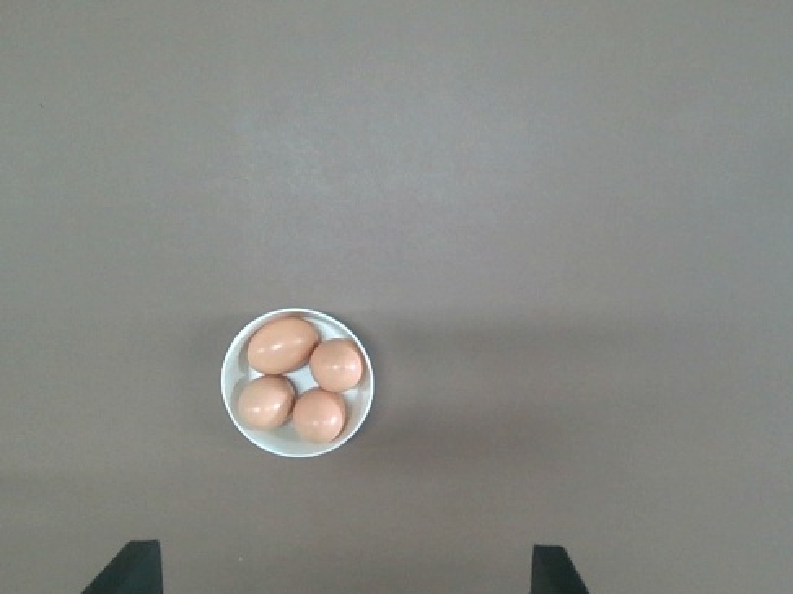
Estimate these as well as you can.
In the real scene, the orange-brown egg near (266, 399) and the bowl near (280, 441) are separated by 1.5 inches, point to point.
A gripper closing on the bowl needs an opening of about 4.7 inches.
The orange-brown egg near (266, 399) is roughly 1.6 inches across.
